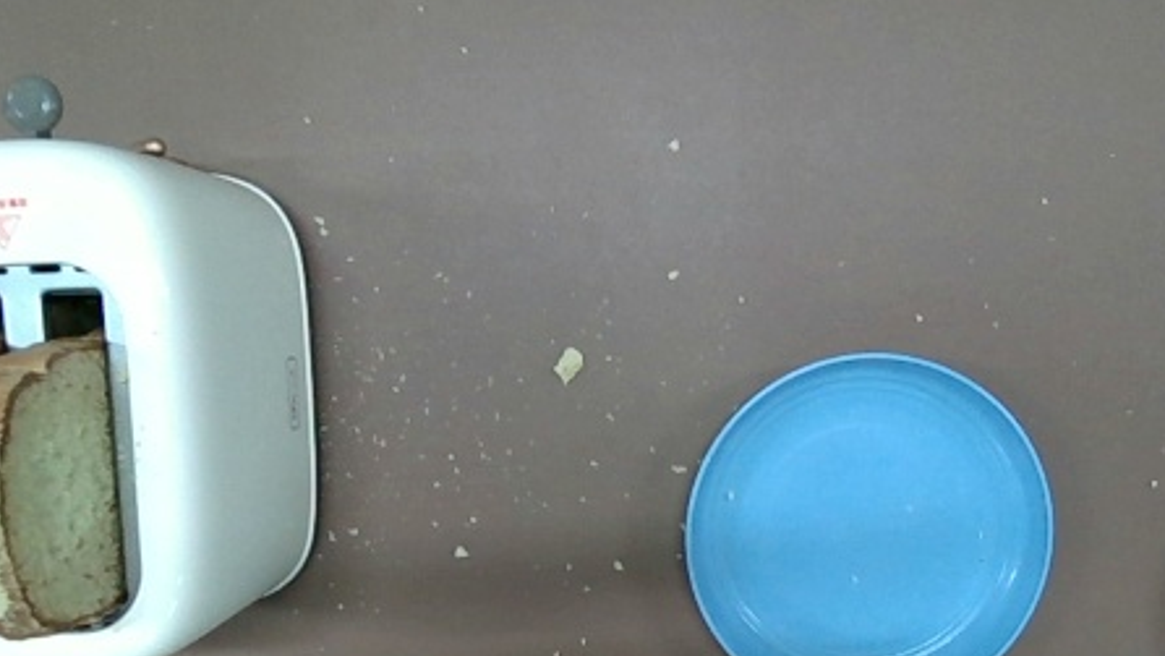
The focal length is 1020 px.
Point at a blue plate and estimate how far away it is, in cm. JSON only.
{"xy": [868, 516], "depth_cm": 56.3}
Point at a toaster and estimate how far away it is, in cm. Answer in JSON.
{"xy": [27, 241], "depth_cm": 39.9}
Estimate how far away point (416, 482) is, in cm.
56.9
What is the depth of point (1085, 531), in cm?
56.9
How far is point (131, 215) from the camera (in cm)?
40.1
